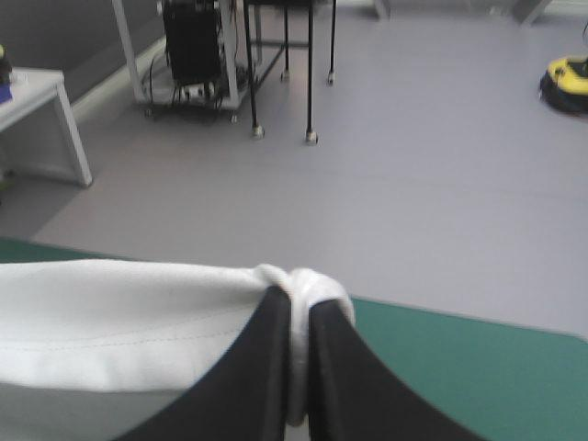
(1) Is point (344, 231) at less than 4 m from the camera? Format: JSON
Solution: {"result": true}
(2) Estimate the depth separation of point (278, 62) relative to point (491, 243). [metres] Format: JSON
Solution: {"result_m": 1.68}
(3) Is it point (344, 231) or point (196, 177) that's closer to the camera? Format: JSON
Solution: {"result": "point (344, 231)"}
